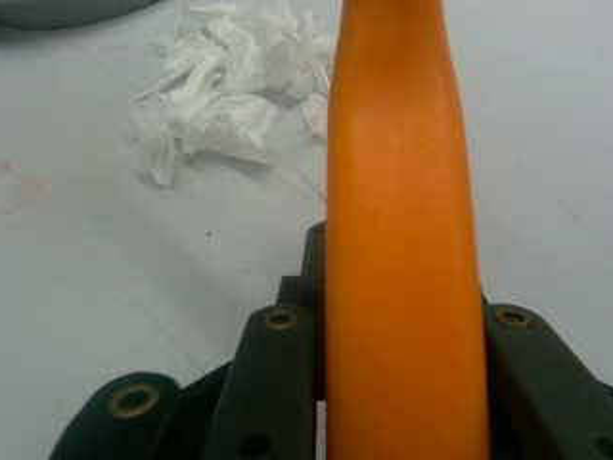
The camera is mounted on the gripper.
Question: camera-to-spot at (x=45, y=230) minus camera-to-spot at (x=458, y=374)?
A) 23.1 in B) 12.0 in C) 3.3 in D) 6.3 in
Answer: D)

Question: From this vantage point, how far off is the spot at (x=311, y=349)?
A) 2.8 in B) 1.5 in
Answer: A)

Question: If you measured from the camera, how much farther would the spot at (x=31, y=319) be than the spot at (x=458, y=426)?
A) 3.1 in B) 8.5 in C) 5.2 in
Answer: C)

